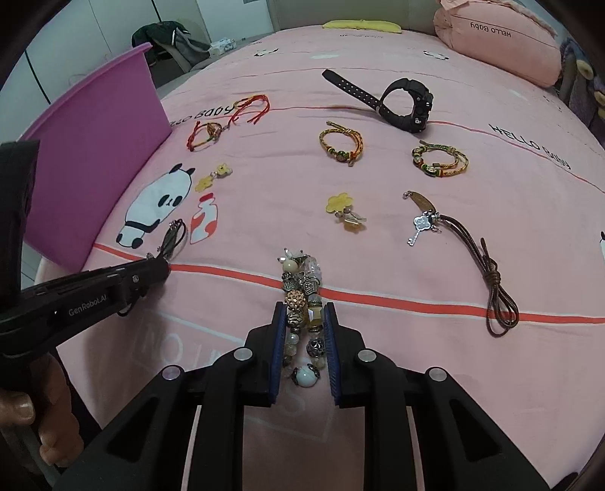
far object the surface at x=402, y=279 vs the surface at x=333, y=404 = surface at x=402, y=279
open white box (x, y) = Can't see any open white box.
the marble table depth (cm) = Not in this picture.
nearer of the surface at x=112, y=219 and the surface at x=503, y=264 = surface at x=503, y=264
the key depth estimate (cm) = 11.3
